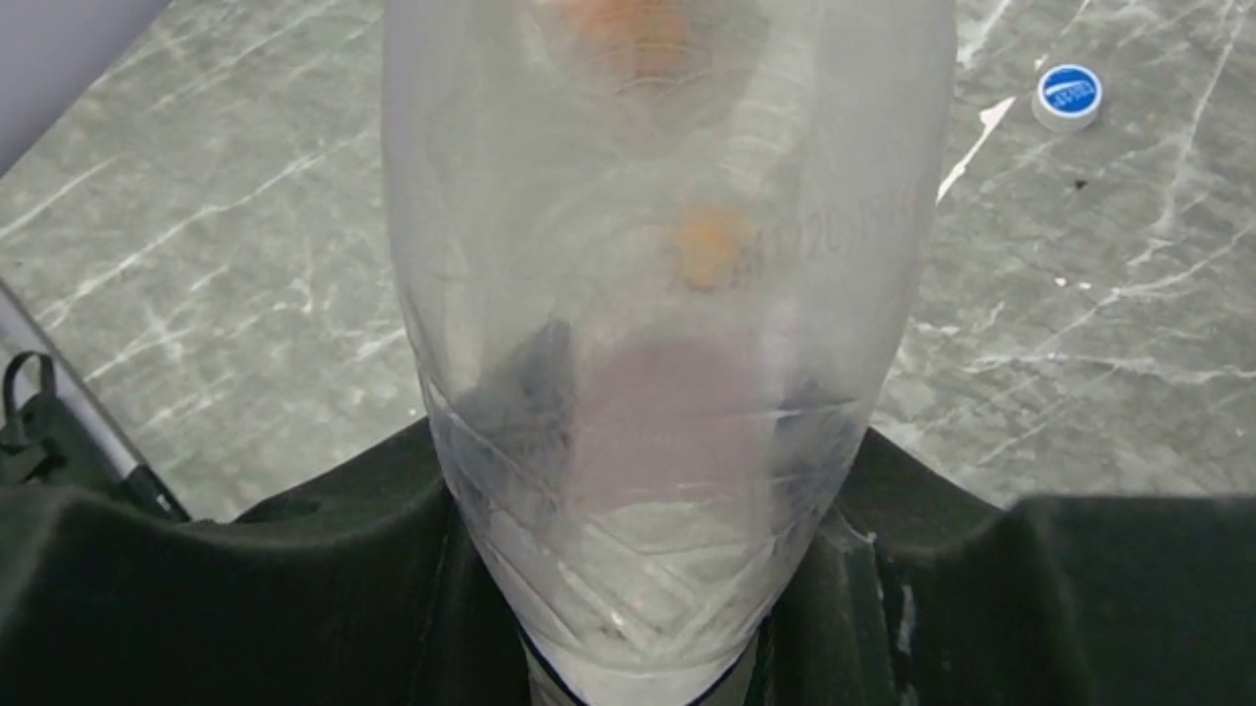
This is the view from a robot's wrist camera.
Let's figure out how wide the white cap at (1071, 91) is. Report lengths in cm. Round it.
The real-world width of the white cap at (1071, 91) is close to 3 centimeters.
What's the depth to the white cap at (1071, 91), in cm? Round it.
The z-distance from the camera to the white cap at (1071, 91) is 42 centimeters.
